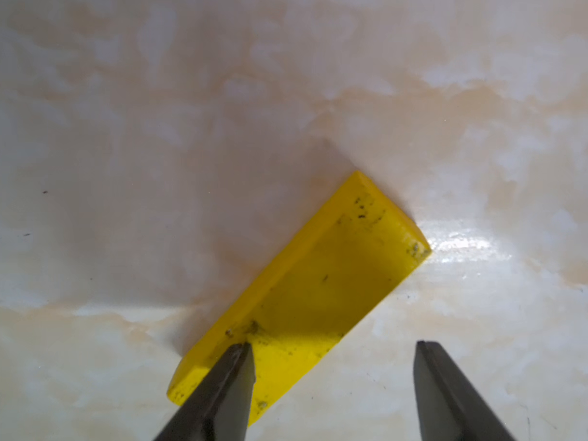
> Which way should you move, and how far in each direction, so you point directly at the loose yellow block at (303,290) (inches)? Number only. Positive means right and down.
[-0.3, -0.8]
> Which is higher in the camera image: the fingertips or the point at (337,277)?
the point at (337,277)
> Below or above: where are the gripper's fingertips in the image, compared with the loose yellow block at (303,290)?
below
